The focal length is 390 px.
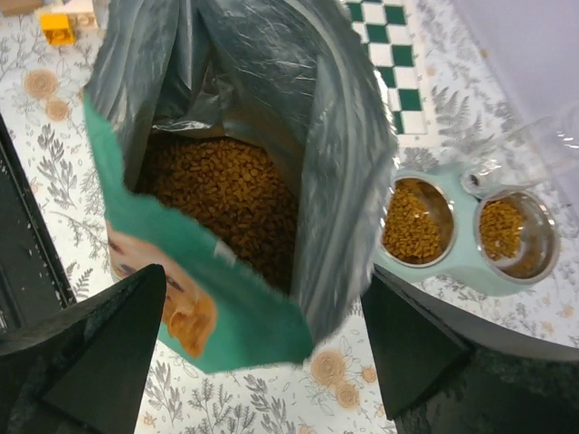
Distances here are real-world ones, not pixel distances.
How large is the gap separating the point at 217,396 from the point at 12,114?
16.50 inches

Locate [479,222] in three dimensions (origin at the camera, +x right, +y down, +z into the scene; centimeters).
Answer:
(26.6, 0.8, 56.6)

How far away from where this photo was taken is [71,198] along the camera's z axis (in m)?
0.45

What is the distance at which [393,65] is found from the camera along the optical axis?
0.61 metres

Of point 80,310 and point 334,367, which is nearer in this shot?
point 80,310

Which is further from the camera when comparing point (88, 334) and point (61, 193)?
point (61, 193)

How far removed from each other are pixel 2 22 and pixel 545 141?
0.65 meters

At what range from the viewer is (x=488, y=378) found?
66 millimetres

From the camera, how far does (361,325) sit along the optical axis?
1.685 feet

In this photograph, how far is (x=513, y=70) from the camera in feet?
2.16

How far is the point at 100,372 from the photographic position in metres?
0.09

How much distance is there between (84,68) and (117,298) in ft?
1.61

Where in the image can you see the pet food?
(224, 194)

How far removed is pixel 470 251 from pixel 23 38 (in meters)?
0.63

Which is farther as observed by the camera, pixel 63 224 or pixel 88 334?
pixel 63 224

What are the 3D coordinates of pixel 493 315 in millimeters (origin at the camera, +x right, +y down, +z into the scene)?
(288, 139, 569)

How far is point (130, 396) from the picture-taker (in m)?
0.11

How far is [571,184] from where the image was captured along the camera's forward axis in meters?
0.66
